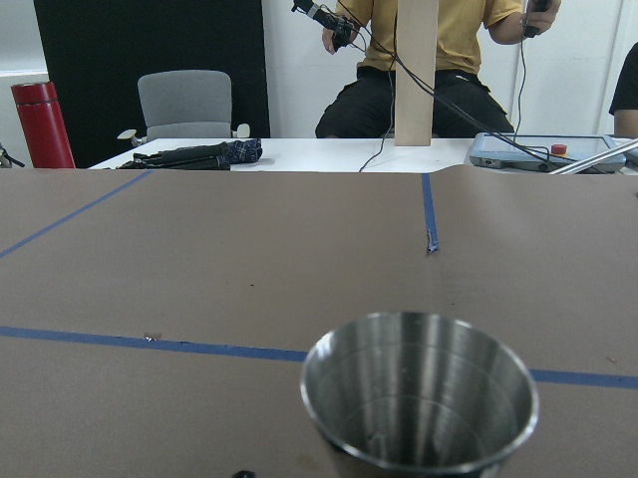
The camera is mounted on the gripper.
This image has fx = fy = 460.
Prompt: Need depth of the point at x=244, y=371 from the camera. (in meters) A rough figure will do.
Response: ~0.28 m

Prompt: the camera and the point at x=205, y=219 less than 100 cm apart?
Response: yep

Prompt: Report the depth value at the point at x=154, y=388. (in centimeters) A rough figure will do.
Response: ~27 cm

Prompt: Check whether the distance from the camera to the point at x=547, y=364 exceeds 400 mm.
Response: nope

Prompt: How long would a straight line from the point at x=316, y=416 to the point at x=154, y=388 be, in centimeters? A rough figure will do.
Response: ~20 cm

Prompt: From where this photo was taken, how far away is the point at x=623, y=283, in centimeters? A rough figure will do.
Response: ~35 cm

